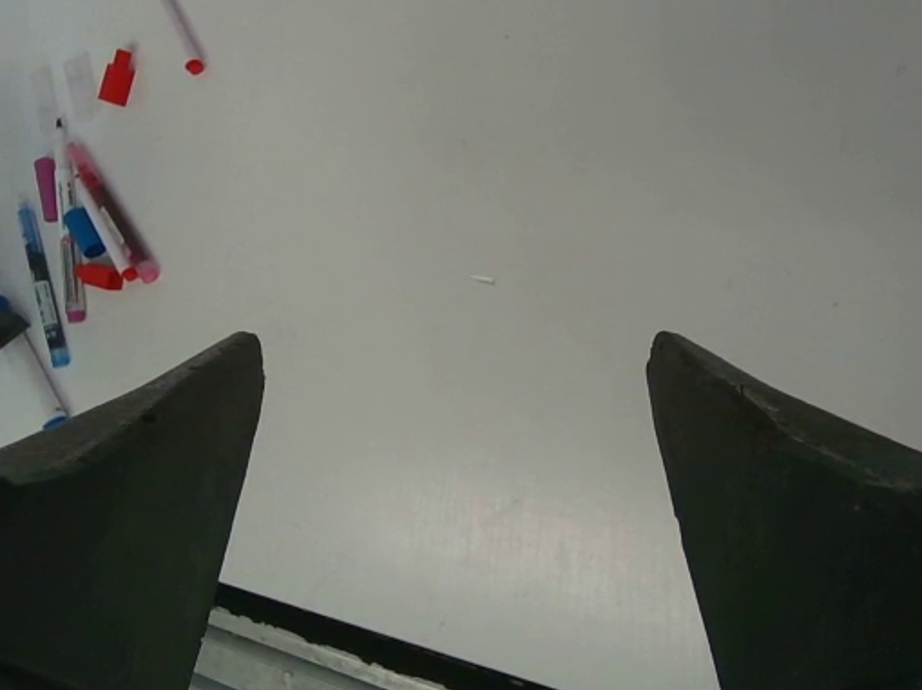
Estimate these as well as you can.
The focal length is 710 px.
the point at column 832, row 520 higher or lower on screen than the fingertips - lower
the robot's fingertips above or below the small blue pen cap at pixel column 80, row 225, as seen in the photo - below
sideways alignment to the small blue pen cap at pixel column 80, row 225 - left: 23.5 centimetres
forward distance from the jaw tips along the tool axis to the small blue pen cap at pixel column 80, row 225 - 21.3 centimetres
